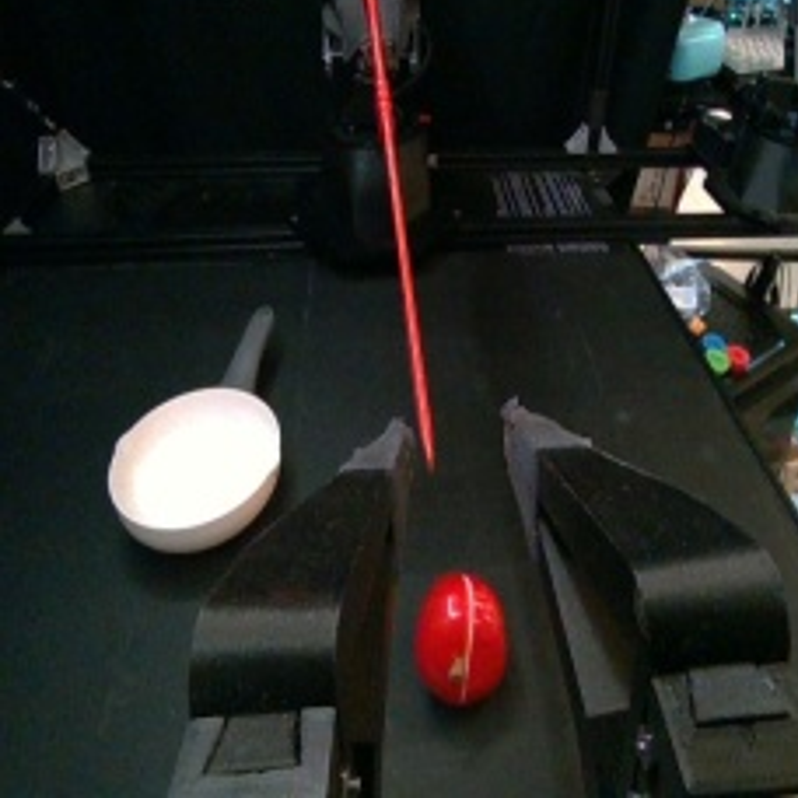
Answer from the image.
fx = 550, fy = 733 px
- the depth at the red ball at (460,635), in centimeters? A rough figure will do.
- Roughly 30 cm from the viewpoint.
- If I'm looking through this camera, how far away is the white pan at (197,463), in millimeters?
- The depth is 422 mm.
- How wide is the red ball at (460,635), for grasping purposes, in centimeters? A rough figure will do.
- About 5 cm, judging by the image.
